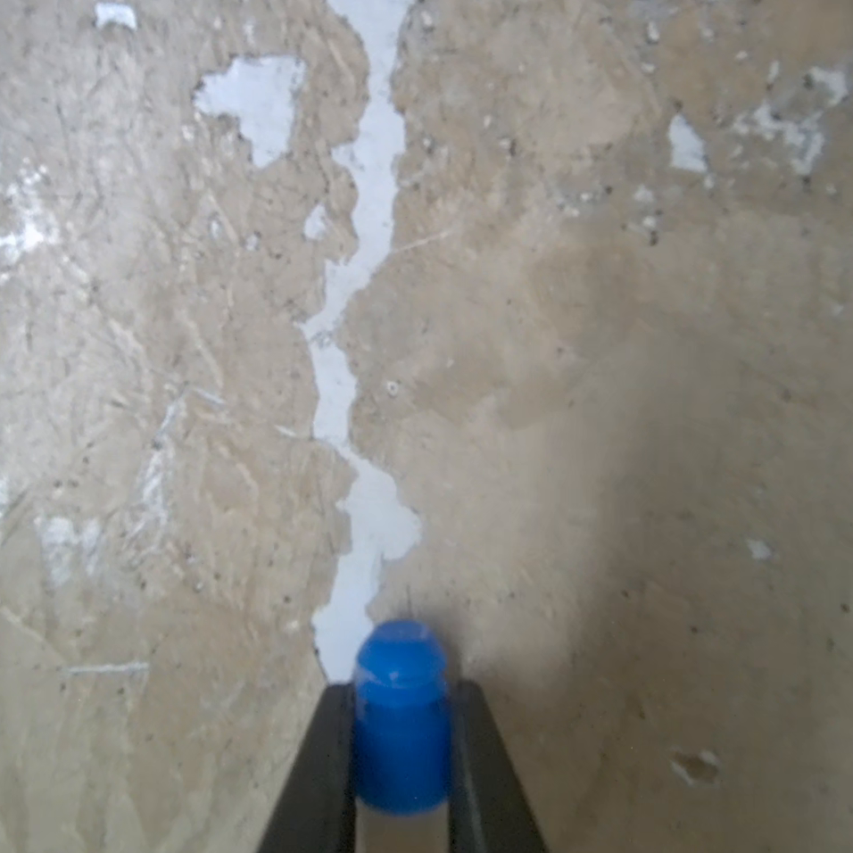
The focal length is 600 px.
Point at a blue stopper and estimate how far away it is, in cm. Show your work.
Pixel: (400, 662)
Edges: (356, 717), (449, 717)
Apparent size = 449 − 356 = 93 px
Physical size ≈ 1.3 cm
Distance = focal length × physical size ÷ apparent size = 600 × 1.3 ÷ 93 = 8.4 cm
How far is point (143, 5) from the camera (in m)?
0.091
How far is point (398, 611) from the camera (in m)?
0.101
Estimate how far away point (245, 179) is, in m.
0.094
